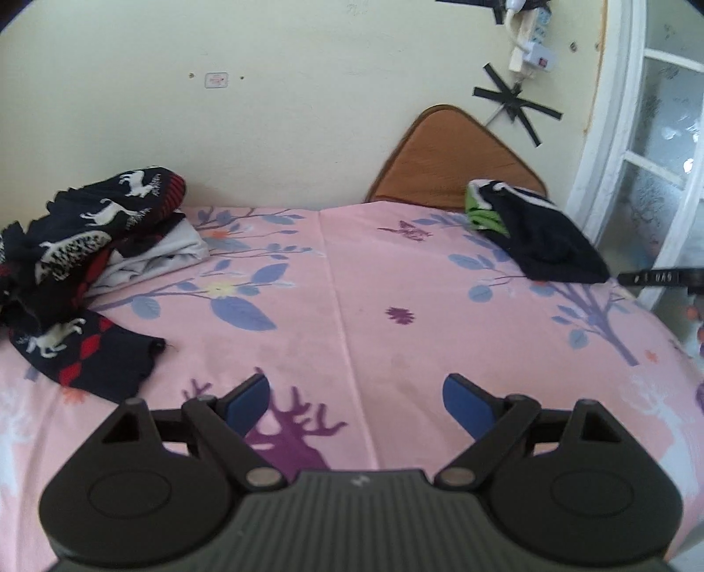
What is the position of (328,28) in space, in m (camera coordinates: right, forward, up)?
(-0.042, 0.355, 0.383)

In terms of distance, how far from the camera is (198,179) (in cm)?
44.0

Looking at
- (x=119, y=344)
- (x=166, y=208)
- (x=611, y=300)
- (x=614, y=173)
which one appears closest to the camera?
(x=119, y=344)

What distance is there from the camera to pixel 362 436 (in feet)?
0.632

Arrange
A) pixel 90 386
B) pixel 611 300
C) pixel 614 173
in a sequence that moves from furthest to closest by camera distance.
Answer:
pixel 614 173, pixel 611 300, pixel 90 386

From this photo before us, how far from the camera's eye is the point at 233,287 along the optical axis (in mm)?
303

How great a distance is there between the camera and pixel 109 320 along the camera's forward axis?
229 mm

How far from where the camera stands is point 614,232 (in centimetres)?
57.1

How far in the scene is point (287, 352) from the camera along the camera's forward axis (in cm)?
24.4

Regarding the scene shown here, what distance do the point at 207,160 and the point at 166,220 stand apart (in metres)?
0.146

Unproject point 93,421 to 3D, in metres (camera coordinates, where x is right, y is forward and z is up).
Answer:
(-0.182, 0.159, -0.087)

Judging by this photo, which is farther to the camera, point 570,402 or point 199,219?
point 199,219

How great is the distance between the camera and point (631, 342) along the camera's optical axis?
1.003ft

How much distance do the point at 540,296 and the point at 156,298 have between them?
42.4 centimetres

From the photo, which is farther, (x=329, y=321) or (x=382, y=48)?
(x=382, y=48)

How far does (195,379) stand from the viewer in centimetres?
20.9

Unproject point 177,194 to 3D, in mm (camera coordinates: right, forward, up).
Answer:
(-218, 342, 123)

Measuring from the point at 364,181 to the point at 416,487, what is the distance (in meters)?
0.506

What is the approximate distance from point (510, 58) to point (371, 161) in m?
0.333

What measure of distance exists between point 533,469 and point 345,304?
25.3cm

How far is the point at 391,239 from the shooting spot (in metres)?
0.423

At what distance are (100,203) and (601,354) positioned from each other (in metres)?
0.574

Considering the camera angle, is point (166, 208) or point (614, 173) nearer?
point (166, 208)
